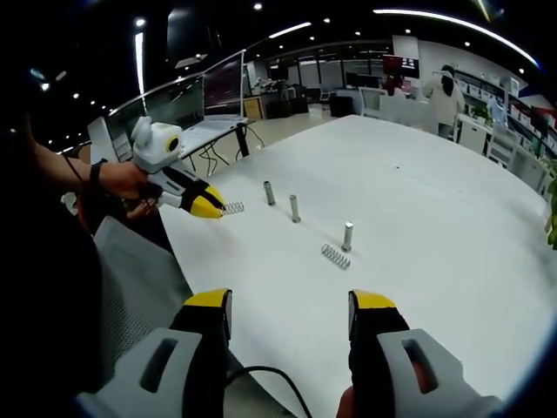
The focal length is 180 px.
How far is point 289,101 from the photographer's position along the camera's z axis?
4495 mm

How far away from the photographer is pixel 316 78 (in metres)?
4.538

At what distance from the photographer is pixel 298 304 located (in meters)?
0.234

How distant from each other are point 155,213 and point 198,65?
616.0 cm

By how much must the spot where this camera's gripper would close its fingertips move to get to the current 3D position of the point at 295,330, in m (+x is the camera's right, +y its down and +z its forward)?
(0.009, 0.091, 0.080)

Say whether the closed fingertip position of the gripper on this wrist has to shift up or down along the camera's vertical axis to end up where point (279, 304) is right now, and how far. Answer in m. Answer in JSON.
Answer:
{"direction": "down", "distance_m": 0.067}

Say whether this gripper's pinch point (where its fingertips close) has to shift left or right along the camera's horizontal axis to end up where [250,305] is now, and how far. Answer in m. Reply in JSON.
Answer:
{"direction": "left", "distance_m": 0.055}

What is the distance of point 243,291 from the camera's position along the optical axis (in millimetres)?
261

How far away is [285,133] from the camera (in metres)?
3.334

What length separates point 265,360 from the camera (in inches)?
6.95

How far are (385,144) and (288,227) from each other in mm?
544

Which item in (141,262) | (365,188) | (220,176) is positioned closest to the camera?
(141,262)

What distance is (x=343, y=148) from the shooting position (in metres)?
0.607

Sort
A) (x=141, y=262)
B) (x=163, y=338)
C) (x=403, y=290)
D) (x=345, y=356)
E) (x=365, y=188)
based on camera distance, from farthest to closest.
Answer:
(x=365, y=188) > (x=141, y=262) > (x=403, y=290) > (x=345, y=356) > (x=163, y=338)

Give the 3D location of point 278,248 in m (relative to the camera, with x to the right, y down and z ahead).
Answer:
(-0.013, 0.062, 0.317)

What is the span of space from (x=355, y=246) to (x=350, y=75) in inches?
224.70

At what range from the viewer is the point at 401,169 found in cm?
45.9

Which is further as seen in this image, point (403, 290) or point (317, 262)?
point (317, 262)

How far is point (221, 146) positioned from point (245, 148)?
9.924ft

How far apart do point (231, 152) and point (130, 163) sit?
3.006m

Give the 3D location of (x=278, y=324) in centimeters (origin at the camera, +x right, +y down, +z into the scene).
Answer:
(-1.0, 14.9, 21.5)

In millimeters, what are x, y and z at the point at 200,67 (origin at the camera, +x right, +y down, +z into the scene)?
(-2781, -4767, 4149)

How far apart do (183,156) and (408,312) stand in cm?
59.9

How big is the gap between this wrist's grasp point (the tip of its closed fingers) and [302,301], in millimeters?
128

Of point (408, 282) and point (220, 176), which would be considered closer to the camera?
point (408, 282)

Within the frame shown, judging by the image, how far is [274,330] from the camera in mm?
209

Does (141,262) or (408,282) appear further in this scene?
(141,262)
